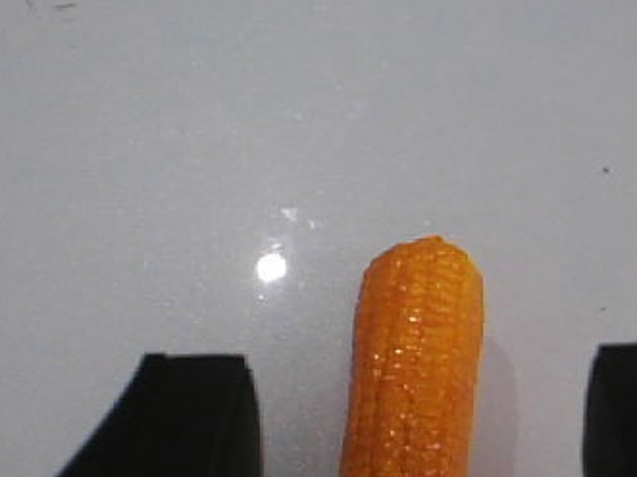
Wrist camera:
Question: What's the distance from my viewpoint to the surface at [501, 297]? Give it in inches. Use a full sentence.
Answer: The distance between the lens and the surface at [501, 297] is 14.2in.

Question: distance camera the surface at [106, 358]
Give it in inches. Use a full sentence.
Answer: The distance between the lens and the surface at [106, 358] is 14.6in.

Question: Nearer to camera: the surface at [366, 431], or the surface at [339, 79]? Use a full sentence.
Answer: Looking at the surface at [366, 431] and the surface at [339, 79], the camera sits closer to the surface at [366, 431].

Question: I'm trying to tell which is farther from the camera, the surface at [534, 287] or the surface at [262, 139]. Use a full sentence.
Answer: Of the two, the surface at [534, 287] and the surface at [262, 139], the farther is the surface at [262, 139].

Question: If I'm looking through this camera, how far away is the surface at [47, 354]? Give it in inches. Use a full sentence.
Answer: The distance between the lens and the surface at [47, 354] is 14.8in.

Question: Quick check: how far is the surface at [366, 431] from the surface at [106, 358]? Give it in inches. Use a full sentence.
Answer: The Euclidean distance from the surface at [366, 431] to the surface at [106, 358] measures 4.8in.

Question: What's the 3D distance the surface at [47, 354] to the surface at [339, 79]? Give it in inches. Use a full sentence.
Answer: The Euclidean distance from the surface at [47, 354] to the surface at [339, 79] measures 6.7in.

